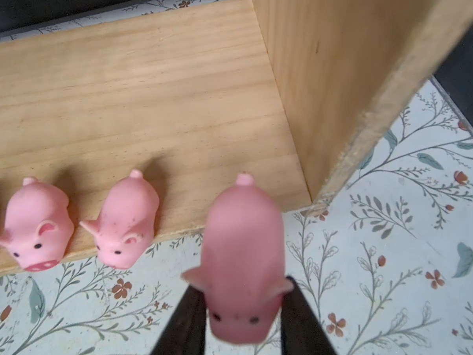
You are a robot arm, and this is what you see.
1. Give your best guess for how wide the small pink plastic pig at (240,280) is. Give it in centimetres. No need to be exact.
The true width of the small pink plastic pig at (240,280) is 3 centimetres.
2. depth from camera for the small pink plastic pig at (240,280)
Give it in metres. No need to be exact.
The small pink plastic pig at (240,280) has a depth from the camera of 0.08 metres.
